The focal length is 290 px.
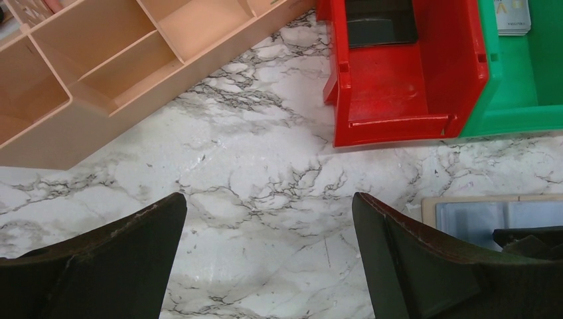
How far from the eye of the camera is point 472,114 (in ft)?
0.83

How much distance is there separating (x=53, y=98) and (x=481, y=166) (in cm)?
43.4

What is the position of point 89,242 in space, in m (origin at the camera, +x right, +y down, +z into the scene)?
(-0.056, 0.023, 0.082)

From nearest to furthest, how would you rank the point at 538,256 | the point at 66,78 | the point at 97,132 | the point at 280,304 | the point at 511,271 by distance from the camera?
the point at 511,271 < the point at 538,256 < the point at 66,78 < the point at 97,132 < the point at 280,304

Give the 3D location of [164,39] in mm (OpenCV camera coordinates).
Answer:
(-106, -109, 252)

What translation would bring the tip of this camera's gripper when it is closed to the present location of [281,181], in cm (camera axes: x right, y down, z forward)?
(0.4, 0.0, 14.5)

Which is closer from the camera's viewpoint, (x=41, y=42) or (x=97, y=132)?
(x=41, y=42)

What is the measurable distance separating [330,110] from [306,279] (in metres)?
0.17

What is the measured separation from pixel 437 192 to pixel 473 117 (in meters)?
0.08

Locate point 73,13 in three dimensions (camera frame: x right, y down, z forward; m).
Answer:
(-0.161, -0.114, 0.217)

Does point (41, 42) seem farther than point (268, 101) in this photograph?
No

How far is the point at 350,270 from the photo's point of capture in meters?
0.29

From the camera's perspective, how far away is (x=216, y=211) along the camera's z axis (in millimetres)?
290

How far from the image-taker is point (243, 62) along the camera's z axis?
0.995ft

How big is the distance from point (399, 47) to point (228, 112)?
19.6 cm

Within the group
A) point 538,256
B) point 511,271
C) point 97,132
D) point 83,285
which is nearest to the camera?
point 511,271

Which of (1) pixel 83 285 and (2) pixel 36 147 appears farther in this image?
(2) pixel 36 147

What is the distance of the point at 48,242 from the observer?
0.28m

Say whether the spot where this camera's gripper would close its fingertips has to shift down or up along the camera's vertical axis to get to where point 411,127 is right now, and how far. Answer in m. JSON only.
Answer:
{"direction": "up", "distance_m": 0.051}

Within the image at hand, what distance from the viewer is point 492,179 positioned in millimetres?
299

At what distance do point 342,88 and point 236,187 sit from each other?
0.14 meters

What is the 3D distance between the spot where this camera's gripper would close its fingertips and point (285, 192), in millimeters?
145

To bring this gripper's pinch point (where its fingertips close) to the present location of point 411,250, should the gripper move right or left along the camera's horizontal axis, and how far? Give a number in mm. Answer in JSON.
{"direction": "right", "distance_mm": 45}

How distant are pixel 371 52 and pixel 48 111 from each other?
33.6 centimetres

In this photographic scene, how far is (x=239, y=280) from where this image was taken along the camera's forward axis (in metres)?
0.28

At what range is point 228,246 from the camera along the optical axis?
287 millimetres

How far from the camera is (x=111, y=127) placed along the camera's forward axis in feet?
0.89
